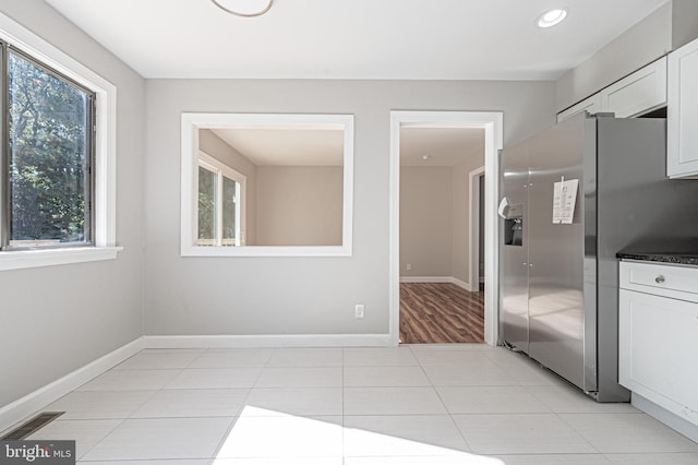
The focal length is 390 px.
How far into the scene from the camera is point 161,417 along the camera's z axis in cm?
215

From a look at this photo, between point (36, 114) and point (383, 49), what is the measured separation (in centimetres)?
231

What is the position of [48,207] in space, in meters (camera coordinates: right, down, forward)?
(-1.89, -0.15, 2.43)

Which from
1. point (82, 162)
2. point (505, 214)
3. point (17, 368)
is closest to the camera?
point (17, 368)

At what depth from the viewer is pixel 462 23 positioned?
2.55 metres

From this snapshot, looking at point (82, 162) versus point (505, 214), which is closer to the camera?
point (82, 162)

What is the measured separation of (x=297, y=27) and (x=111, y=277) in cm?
229

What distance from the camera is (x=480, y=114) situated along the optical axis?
3502 millimetres

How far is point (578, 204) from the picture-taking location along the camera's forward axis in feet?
7.76

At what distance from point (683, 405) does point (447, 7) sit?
8.20 ft

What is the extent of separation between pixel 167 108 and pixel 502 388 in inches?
138

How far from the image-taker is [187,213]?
11.3 feet

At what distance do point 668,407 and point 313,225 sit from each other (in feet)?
23.4

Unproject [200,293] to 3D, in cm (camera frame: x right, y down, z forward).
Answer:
(-133, 54, 346)

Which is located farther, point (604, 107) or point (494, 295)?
point (494, 295)

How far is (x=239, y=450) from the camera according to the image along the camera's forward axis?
1839 mm

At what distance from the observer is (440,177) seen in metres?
8.12

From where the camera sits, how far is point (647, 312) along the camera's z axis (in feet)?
6.91

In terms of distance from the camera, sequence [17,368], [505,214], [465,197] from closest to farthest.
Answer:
[17,368], [505,214], [465,197]

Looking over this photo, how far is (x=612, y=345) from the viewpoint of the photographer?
2307 millimetres

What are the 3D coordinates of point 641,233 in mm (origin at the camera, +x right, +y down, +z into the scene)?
(1750, 3, 2305)

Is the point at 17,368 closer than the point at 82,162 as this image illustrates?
Yes

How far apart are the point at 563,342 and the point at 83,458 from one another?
8.97 feet
